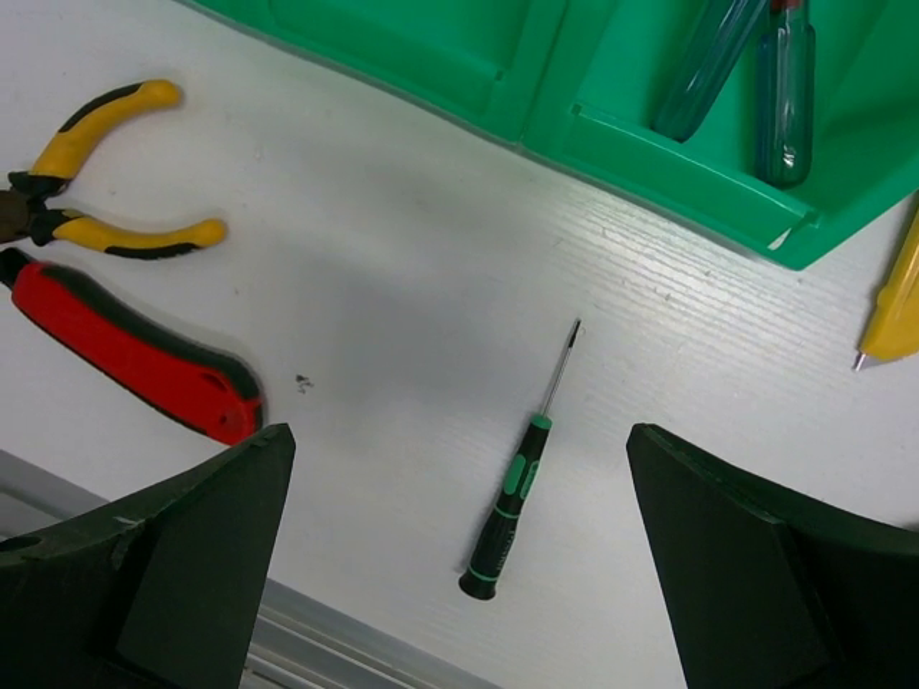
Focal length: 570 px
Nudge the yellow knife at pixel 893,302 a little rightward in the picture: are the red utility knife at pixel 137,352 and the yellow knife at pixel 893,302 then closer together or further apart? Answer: Further apart
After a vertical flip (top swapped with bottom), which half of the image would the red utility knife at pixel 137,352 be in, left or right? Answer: Left
